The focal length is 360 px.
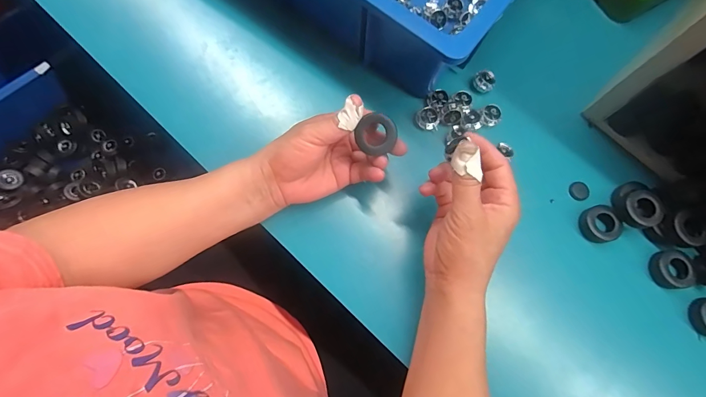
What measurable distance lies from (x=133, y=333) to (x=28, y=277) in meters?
0.10

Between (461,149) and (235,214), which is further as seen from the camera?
(235,214)

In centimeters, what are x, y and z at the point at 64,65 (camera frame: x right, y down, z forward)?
(-46.9, -21.6, 59.3)

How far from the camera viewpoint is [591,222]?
38.7 cm

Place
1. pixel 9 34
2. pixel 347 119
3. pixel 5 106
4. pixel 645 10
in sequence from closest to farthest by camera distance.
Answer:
pixel 347 119
pixel 645 10
pixel 5 106
pixel 9 34

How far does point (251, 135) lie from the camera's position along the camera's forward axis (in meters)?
0.40

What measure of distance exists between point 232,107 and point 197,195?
128mm

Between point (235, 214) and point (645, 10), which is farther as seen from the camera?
point (645, 10)

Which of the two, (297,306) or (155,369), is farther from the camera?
(297,306)

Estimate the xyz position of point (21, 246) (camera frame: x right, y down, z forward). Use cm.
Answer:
(-25.0, 3.6, 27.5)

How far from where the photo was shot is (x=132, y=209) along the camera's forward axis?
1.042 feet

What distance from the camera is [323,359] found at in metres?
0.50

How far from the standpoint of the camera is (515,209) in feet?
1.00

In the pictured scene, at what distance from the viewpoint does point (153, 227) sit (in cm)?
31.5

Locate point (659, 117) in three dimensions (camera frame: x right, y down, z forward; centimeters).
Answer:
(34.8, -9.2, 41.5)

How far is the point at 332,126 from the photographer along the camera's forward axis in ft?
1.05

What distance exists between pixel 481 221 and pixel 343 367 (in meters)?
0.31

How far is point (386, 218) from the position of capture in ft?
1.30

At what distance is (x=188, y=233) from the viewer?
0.33 meters

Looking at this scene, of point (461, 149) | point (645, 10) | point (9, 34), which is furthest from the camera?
point (9, 34)

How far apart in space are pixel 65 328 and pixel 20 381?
0.140 ft

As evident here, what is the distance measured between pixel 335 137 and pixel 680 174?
38.6 cm

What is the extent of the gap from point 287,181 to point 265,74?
158mm
